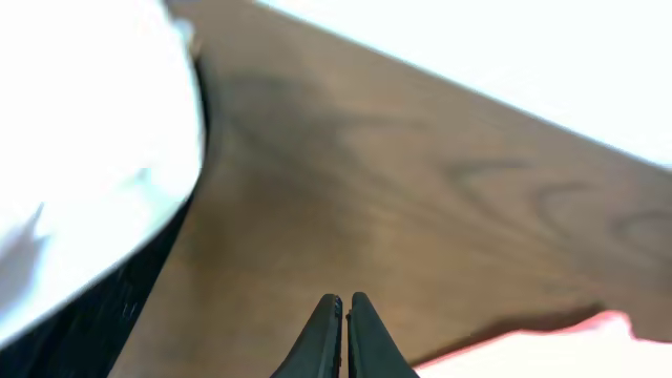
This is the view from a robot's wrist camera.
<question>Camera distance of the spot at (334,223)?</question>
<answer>22.7 centimetres.</answer>
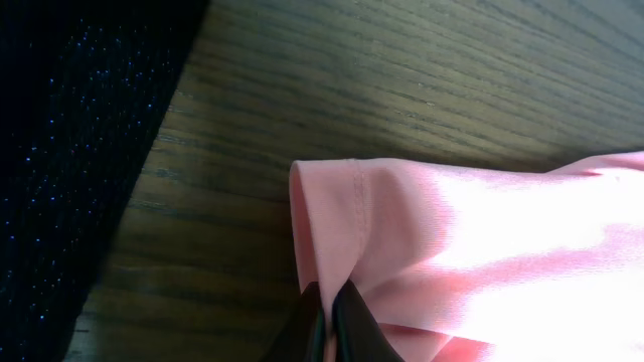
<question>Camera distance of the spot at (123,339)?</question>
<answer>8.5 centimetres.</answer>
